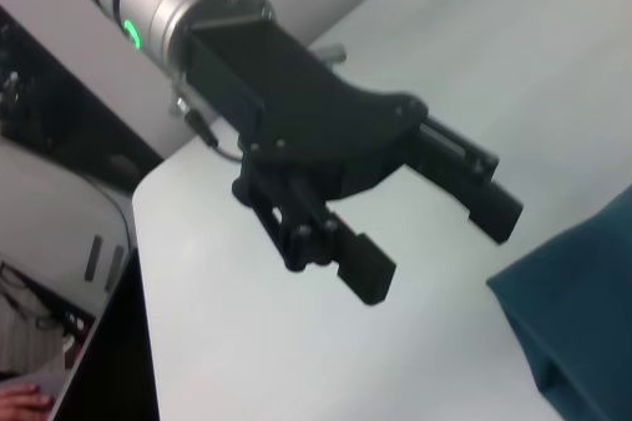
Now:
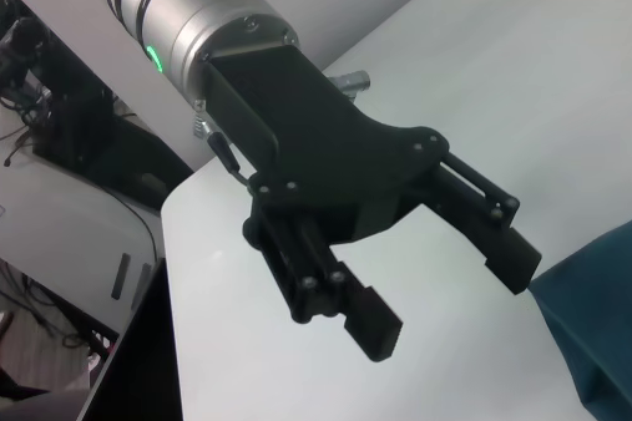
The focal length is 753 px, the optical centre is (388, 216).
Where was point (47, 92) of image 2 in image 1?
[14, 76]
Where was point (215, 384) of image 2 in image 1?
[188, 372]
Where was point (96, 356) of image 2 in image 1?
[71, 338]
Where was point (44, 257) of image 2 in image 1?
[15, 240]
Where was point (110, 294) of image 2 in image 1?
[83, 276]
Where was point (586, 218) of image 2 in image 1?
[546, 211]
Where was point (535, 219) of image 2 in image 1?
hidden
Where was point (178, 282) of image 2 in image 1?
[151, 270]
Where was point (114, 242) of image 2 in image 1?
[85, 224]
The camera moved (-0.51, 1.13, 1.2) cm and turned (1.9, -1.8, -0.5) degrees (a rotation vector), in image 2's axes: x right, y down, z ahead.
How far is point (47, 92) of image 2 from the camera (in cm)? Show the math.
Same point in image 1: (14, 76)
Lens distortion: small
Corrected for the turn = (14, 76) rotated by (-1.9, 1.8, 0.5) degrees = (46, 100)
Shift in y = 100 − 92 = 8 px, too small to triangulate
Depth by eye ≈ 152.1 cm
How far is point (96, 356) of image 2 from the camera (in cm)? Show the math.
Same point in image 1: (71, 338)
Lens distortion: small
Corrected for the turn = (71, 338) rotated by (-1.9, 1.8, 0.5) degrees = (96, 359)
Shift in y = 359 − 356 = 3 px, too small to triangulate
Depth by eye ≈ 176.3 cm
